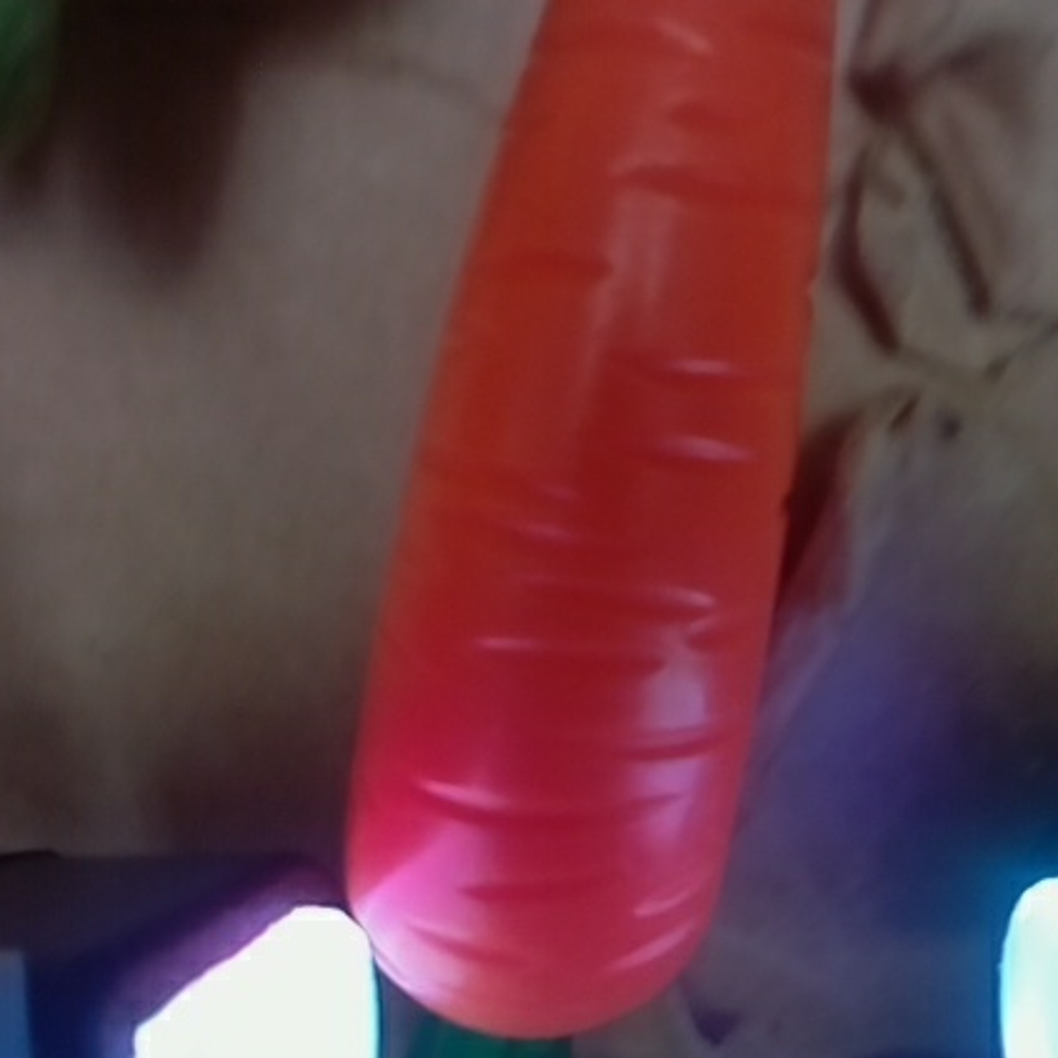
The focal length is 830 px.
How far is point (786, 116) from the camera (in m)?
0.06
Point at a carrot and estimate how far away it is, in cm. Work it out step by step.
Location: (571, 639)
Opposite edges: (412, 477), (782, 537)
Span in pixels = √((782 − 412)² + (537 − 477)²) = 375 px
True span ≈ 2.8 cm
Depth = focal length × true span / span in pixels = 830 × 2.8 / 375 = 6.2 cm
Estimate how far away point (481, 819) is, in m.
0.06
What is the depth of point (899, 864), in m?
0.08
